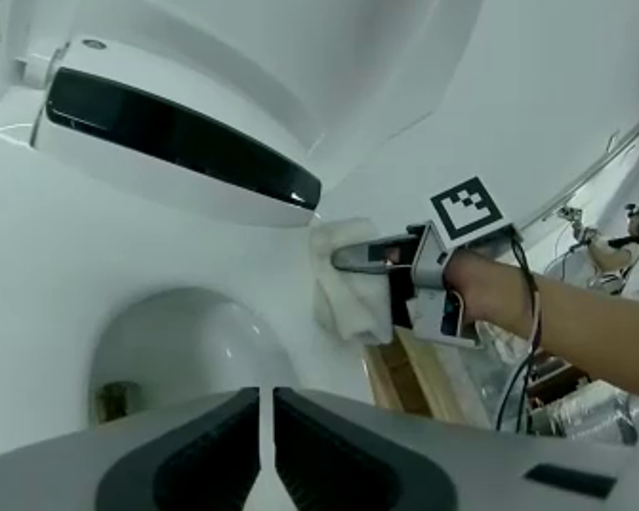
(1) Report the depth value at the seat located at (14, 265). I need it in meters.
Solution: 0.106 meters.
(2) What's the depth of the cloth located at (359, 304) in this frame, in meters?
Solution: 0.328 meters.
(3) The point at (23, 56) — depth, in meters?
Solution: 0.112 meters.
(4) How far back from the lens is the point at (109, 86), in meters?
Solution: 0.149 meters.
